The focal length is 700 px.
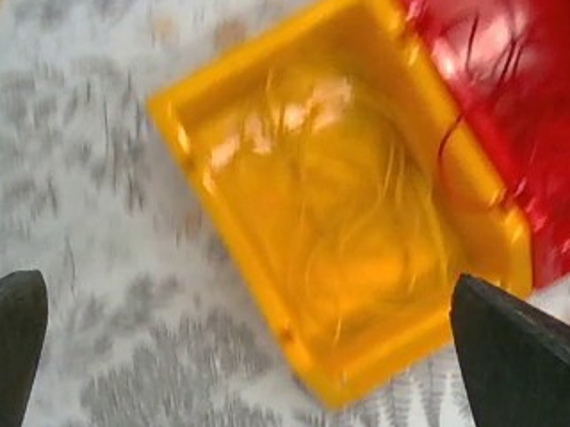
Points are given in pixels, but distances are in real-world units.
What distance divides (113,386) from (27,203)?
0.372 ft

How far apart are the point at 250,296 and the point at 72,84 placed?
154 mm

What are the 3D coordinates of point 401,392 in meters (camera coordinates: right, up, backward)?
(0.065, -0.100, -0.393)

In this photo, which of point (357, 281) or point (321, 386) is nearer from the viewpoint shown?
point (321, 386)

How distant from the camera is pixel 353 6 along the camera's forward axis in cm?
31.5

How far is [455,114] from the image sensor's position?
12.32 inches

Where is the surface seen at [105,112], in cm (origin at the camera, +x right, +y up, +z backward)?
(-10.0, 5.6, -38.5)

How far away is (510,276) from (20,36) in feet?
0.95

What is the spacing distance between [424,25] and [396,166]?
95 mm

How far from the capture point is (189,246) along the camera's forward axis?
38.8 centimetres

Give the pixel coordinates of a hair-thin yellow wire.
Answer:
[350, 201]

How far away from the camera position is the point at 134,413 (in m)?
0.39

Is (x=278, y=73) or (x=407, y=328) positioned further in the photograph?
(x=278, y=73)

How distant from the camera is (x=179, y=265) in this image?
15.29 inches

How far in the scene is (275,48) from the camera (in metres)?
0.31

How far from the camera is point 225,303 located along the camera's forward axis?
15.33 inches

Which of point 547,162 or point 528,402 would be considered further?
point 547,162

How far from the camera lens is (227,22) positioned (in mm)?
387
